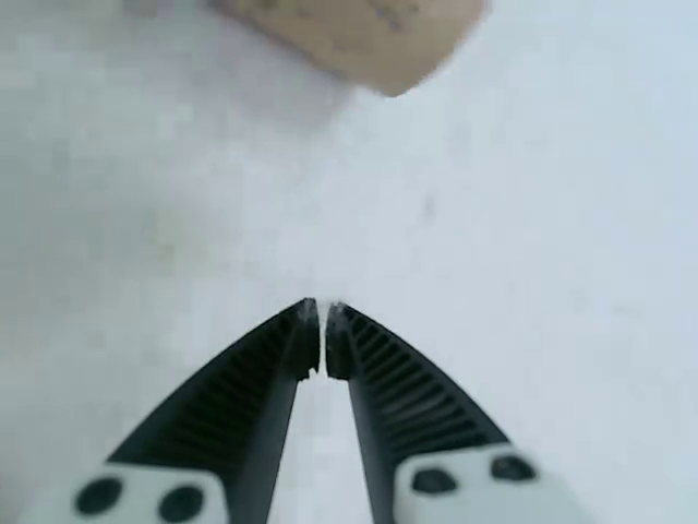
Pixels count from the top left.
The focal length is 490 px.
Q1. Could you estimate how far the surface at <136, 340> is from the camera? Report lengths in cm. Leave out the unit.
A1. 16.3

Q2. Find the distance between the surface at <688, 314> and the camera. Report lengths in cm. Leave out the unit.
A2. 29.3

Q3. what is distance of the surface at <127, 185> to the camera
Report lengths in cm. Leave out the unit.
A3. 16.5

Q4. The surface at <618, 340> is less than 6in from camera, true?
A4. no

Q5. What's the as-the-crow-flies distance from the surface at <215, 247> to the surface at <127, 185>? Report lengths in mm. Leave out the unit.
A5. 35

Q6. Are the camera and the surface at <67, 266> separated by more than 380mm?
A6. no

